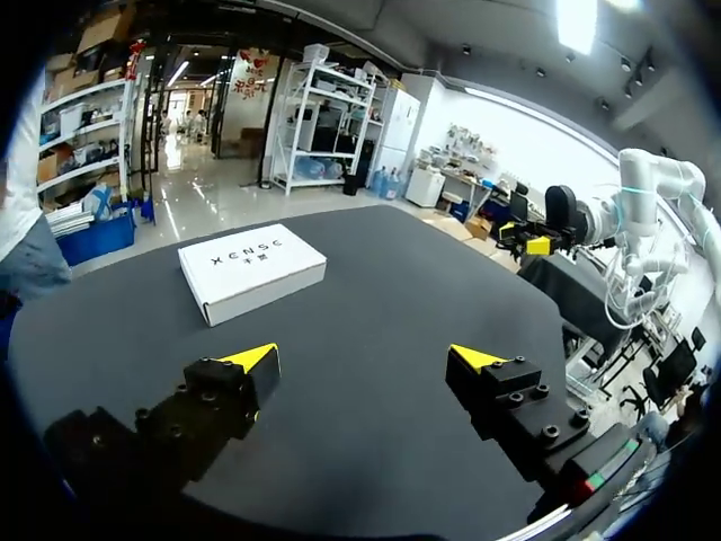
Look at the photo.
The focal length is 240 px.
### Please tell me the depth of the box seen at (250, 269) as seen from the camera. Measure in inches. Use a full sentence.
Measured from the camera, the box seen at (250, 269) is 11 inches away.

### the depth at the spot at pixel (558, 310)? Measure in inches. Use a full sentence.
Measured from the camera, the spot at pixel (558, 310) is 19 inches away.

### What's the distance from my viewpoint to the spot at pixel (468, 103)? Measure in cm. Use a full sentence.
The spot at pixel (468, 103) has a depth from the camera of 383 centimetres.

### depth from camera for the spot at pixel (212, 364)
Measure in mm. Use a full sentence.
In camera coordinates, the spot at pixel (212, 364) has a depth of 71 millimetres.

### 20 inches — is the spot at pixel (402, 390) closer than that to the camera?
yes

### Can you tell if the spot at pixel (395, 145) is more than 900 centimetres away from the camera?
no

